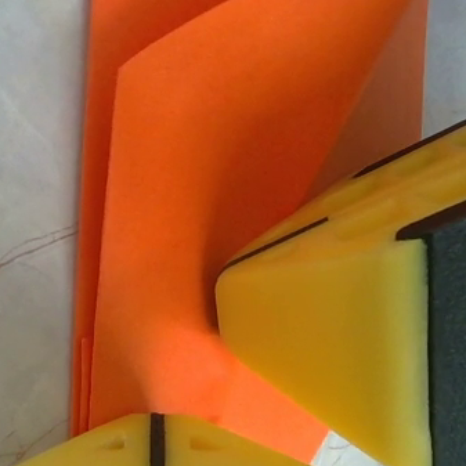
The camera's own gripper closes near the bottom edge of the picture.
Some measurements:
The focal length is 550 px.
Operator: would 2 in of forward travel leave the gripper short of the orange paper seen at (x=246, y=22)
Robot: nope
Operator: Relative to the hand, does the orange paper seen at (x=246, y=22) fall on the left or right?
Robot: right
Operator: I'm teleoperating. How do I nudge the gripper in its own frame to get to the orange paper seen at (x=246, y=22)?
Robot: 0.6 in to the right; 2.6 in up; 1.2 in forward
